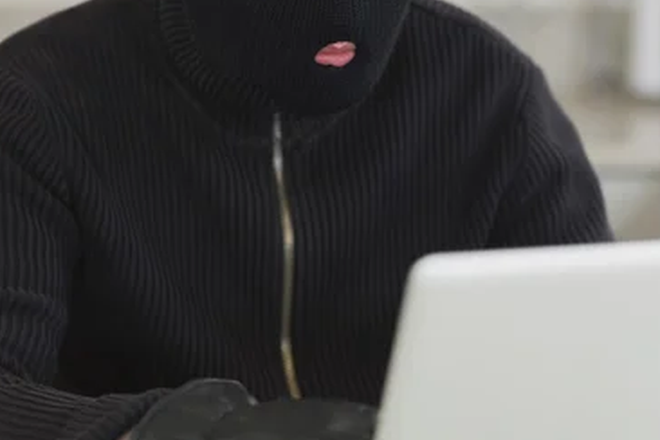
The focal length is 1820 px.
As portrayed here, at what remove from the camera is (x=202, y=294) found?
67.0 inches

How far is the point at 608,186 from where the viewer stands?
2689 millimetres

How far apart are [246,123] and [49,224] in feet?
0.72

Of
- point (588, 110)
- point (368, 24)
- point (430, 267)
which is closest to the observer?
point (430, 267)

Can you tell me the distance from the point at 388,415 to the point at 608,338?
125 millimetres

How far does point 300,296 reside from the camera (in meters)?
1.72

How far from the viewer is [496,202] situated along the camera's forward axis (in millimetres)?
1760

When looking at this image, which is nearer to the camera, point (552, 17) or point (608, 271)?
point (608, 271)

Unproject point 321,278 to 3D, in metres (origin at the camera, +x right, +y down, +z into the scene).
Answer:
(-0.01, 0.06, 1.72)

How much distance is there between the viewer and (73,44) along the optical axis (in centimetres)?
170

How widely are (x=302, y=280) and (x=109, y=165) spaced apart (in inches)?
8.3

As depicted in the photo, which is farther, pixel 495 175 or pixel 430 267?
pixel 495 175

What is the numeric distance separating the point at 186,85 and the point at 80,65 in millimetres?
99

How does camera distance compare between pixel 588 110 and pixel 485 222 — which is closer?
pixel 485 222

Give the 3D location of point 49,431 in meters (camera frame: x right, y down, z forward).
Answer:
(-0.20, 0.15, 1.30)

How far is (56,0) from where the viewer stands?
307cm

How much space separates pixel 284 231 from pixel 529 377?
766 mm

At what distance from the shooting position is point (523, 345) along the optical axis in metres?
0.94

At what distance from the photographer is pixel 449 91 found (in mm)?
1769

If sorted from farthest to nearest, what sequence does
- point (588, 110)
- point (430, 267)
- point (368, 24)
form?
point (588, 110)
point (368, 24)
point (430, 267)

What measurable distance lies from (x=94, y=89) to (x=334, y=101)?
232mm

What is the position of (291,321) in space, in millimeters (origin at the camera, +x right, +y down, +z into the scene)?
(-37, 97, 1722)

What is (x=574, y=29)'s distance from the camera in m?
3.22
